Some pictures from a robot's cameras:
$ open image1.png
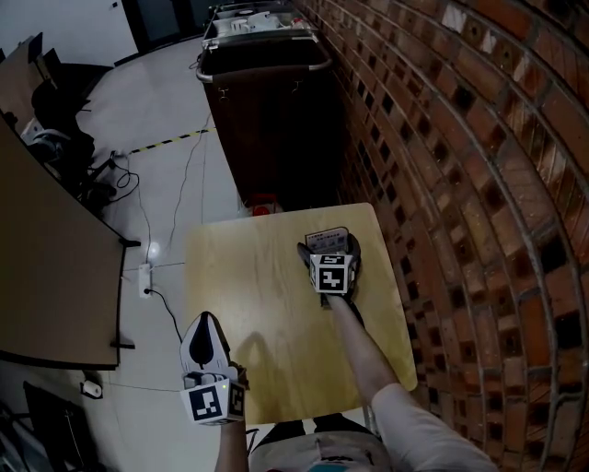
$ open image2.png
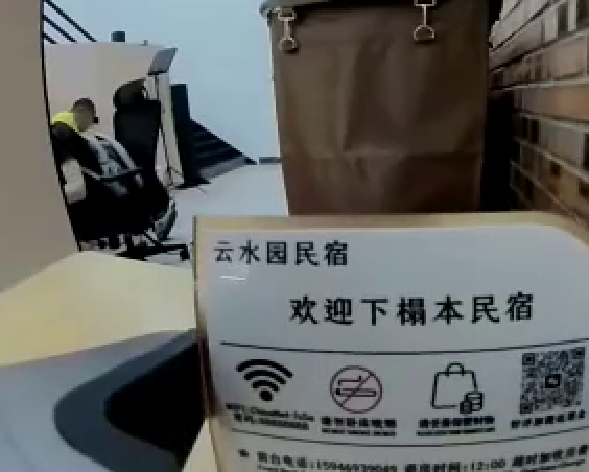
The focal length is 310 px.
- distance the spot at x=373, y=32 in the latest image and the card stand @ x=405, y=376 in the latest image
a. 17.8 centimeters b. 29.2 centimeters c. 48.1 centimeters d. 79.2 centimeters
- c
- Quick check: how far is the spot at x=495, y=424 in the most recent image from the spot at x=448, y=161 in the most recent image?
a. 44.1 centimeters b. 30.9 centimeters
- a
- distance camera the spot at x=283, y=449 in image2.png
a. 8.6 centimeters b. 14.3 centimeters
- a
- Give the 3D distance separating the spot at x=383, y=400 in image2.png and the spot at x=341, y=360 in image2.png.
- 1.5 centimeters
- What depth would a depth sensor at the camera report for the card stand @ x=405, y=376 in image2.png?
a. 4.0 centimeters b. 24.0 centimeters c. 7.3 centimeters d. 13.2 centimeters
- c
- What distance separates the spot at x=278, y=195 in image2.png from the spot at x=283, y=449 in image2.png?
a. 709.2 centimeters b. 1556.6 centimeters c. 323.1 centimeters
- c
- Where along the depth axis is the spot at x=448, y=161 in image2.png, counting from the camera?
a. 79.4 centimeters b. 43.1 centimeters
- b
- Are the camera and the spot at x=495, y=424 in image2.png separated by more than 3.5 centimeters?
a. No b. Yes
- b
